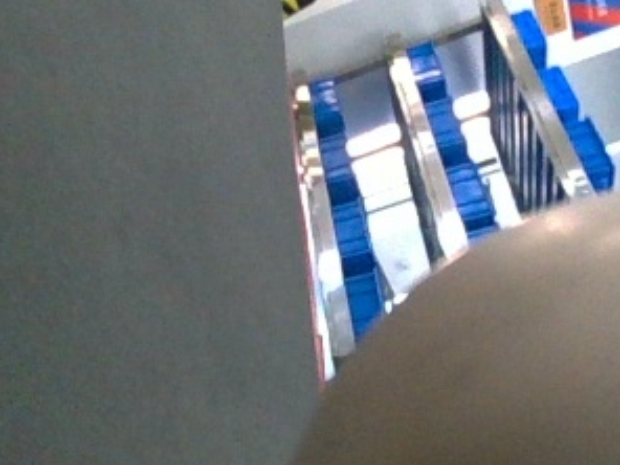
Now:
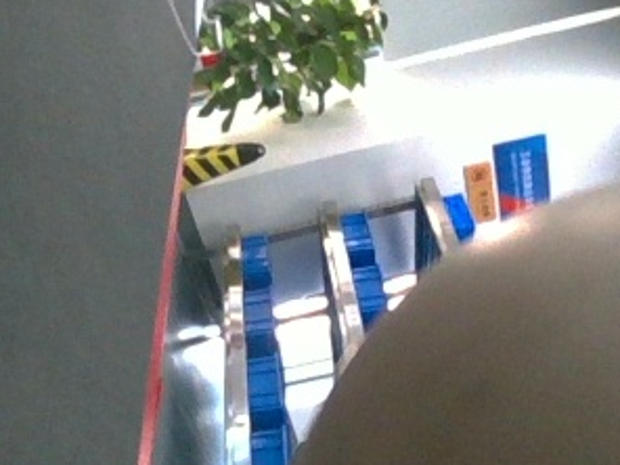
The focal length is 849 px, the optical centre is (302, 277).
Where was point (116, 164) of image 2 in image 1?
[253, 150]
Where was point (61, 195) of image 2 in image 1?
[231, 220]
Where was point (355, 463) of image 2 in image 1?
on the gripper
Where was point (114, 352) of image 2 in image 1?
[290, 342]
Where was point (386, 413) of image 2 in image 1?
on the gripper
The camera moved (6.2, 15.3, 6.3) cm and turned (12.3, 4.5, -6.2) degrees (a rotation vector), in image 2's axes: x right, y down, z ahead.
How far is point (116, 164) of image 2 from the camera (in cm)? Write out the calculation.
Same point in image 1: (253, 150)
Lens distortion: small
With the camera's turn undone = (253, 150) rotated by (-12.3, -4.5, 6.2) degrees = (190, 325)
Parallax in y = 325 - 164 = 161 px
Pixels from centre = 325 - 277 = 48 px
Depth = (focal length * move down - pixels from centre * move ahead) / parallax = (849 * 15.3 - 48 * 6.3) / 161 = (12989.7 - 302.4) / 161 = 12687.3 / 161 = 78.8 cm
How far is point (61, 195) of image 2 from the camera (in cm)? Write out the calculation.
Same point in image 1: (231, 220)
Lens distortion: small
With the camera's turn undone = (231, 220) rotated by (-12.3, -4.5, 6.2) degrees = (159, 392)
Parallax in y = 392 - 195 = 197 px
Pixels from centre = 392 - 277 = 115 px
Depth = (focal length * move down - pixels from centre * move ahead) / parallax = (849 * 15.3 - 115 * 6.3) / 197 = (12989.7 - 724.5) / 197 = 12265.2 / 197 = 62.3 cm
